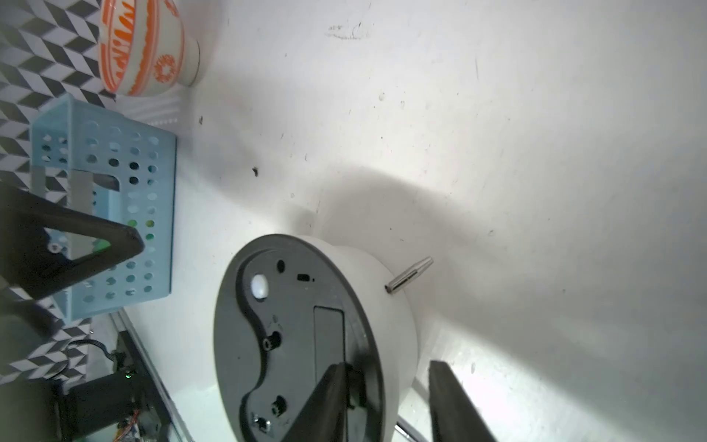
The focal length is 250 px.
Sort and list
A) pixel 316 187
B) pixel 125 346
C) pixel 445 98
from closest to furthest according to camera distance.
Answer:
pixel 445 98, pixel 316 187, pixel 125 346

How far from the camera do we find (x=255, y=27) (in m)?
0.211

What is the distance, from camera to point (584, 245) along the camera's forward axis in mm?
98

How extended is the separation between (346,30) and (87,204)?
271 mm

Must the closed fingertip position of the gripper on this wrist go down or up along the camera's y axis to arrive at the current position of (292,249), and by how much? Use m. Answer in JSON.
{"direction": "up", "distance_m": 0.041}

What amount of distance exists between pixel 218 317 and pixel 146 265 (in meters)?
0.214

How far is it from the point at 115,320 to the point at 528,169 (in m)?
0.586

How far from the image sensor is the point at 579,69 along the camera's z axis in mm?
99

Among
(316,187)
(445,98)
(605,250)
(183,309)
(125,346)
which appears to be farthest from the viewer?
(125,346)

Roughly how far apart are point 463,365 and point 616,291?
0.066m

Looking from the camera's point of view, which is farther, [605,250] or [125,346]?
[125,346]

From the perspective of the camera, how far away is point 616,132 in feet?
0.307

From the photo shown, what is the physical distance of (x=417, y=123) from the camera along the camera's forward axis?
5.28 inches

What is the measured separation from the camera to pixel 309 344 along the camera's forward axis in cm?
10.5

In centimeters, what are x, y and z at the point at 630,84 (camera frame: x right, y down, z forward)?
(10.0, -4.9, 9.2)

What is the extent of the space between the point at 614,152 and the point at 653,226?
28 millimetres

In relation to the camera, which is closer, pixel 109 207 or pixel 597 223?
pixel 597 223

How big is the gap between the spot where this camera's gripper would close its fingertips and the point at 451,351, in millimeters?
51

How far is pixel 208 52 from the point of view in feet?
0.824

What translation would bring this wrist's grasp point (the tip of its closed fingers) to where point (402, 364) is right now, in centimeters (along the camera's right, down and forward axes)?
(1.9, 1.1, 2.4)

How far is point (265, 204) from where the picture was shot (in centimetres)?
20.0

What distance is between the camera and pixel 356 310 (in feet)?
0.305

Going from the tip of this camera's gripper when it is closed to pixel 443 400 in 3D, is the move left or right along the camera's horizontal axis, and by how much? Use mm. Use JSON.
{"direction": "right", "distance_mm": 21}

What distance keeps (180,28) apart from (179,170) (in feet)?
0.427

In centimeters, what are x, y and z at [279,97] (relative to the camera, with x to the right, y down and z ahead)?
(-6.4, -9.4, 19.3)

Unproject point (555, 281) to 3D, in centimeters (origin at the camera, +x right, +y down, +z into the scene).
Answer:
(8.0, 2.1, 10.2)
